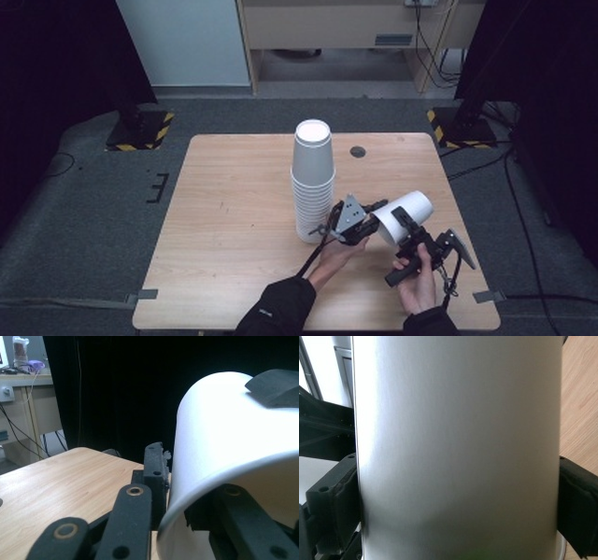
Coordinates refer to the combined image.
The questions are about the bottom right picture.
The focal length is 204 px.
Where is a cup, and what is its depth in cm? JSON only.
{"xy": [456, 443], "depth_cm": 5.4}
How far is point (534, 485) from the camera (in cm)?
6.1
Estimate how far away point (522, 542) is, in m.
0.064
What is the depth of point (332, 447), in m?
1.744
